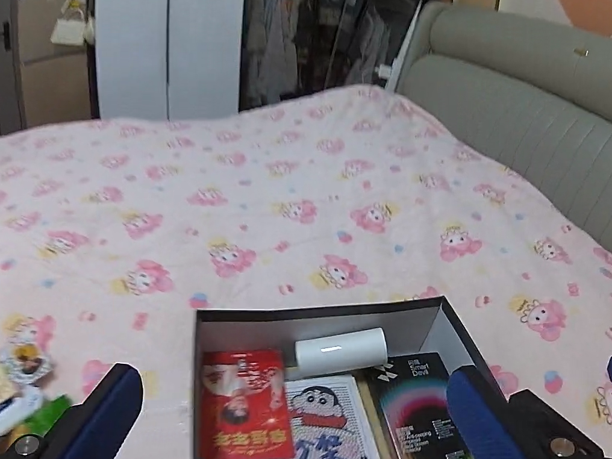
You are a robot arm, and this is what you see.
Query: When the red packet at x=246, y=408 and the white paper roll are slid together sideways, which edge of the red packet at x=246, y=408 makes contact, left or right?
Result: right
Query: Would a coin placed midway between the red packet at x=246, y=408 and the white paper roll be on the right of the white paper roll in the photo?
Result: no
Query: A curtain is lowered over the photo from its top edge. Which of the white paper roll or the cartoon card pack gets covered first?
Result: the white paper roll
